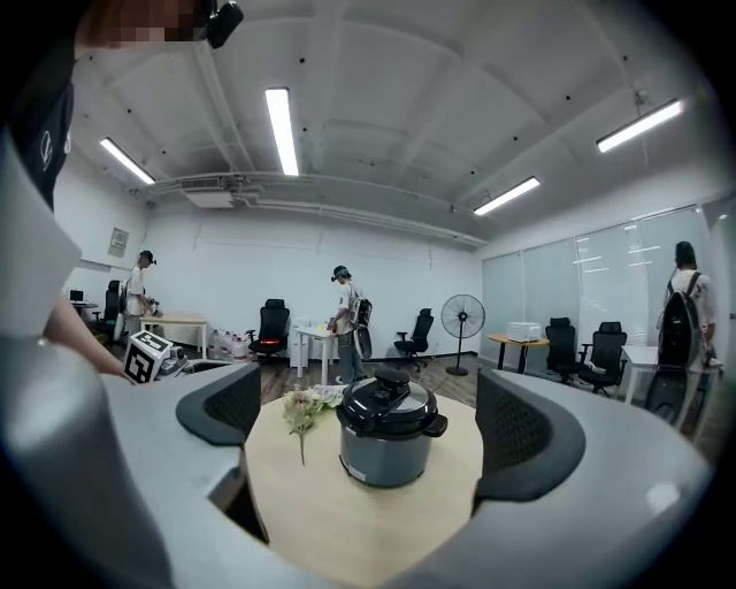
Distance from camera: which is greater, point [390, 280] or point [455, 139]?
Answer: point [390, 280]
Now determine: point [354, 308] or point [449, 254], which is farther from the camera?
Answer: point [449, 254]
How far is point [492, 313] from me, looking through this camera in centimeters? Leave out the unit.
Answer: 359
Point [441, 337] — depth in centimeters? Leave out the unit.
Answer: 383
